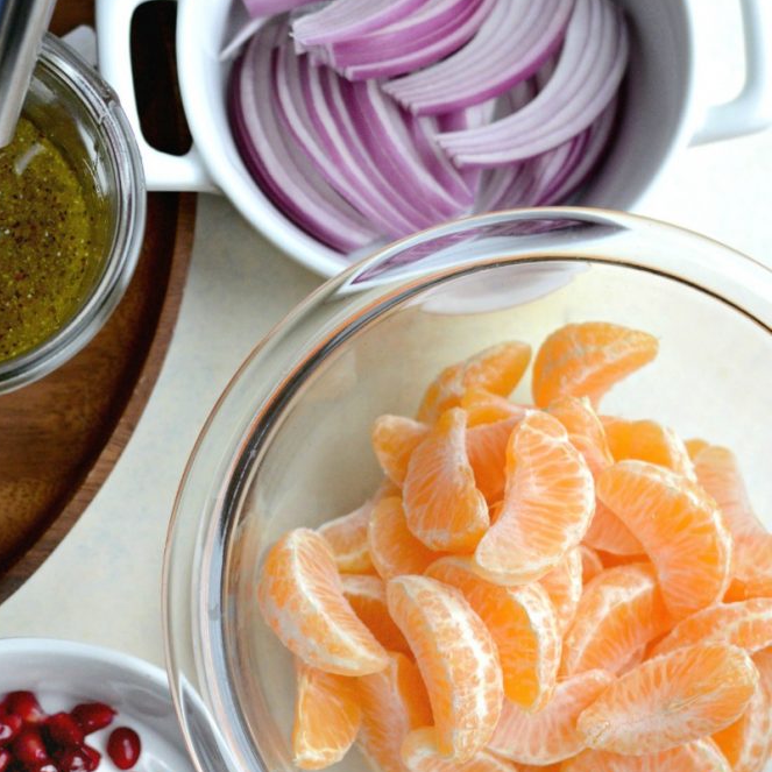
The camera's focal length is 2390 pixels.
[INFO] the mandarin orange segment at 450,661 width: 18 millimeters.
